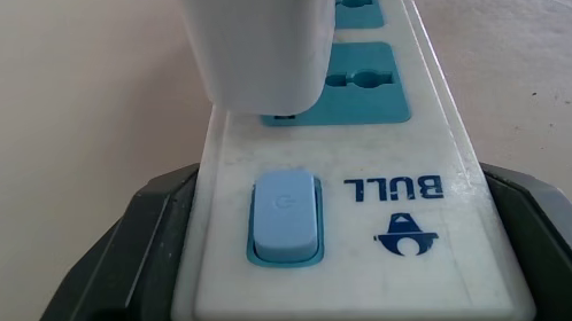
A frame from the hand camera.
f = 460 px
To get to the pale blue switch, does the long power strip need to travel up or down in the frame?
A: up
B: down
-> A
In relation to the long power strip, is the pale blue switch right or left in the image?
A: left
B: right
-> A
